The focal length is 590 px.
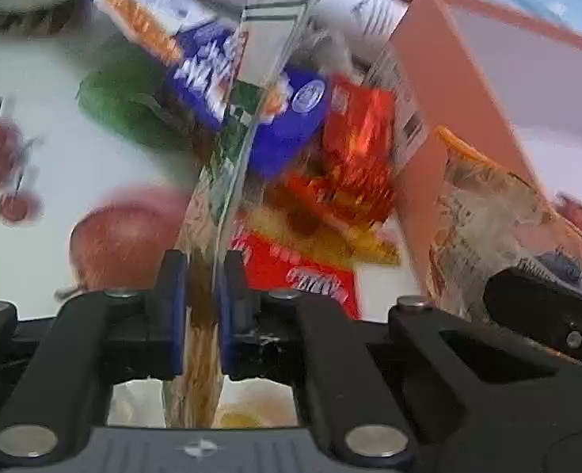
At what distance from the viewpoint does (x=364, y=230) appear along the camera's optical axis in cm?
39.0

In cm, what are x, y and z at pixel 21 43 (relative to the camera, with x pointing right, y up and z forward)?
(-18.1, 12.7, 35.4)

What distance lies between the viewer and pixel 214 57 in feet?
1.189

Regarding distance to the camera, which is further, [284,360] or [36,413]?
[284,360]

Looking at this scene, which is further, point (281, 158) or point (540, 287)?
point (281, 158)

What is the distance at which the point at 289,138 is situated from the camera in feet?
1.201

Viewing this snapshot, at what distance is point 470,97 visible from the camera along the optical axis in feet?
1.143

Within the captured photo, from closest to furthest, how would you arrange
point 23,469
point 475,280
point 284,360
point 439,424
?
point 23,469, point 439,424, point 284,360, point 475,280

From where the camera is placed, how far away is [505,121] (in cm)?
32.0

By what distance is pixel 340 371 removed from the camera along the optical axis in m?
0.083

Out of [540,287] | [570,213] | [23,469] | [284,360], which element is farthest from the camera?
[570,213]

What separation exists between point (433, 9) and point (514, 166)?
0.135 m

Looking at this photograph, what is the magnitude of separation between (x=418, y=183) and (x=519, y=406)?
334mm

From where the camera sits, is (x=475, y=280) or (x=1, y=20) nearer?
(x=475, y=280)

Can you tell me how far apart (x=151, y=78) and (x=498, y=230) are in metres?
0.274

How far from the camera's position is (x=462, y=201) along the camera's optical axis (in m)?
0.210

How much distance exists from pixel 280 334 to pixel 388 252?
0.979 ft

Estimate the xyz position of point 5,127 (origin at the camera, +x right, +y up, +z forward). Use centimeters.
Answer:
(-16.9, 6.1, 31.9)

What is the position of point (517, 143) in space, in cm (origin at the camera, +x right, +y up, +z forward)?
(12.8, 4.7, 31.3)

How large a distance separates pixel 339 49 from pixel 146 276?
22.1 centimetres

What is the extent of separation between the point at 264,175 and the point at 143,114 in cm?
9.1

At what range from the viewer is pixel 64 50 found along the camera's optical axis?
0.367m

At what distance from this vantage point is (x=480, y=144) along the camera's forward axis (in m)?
0.340
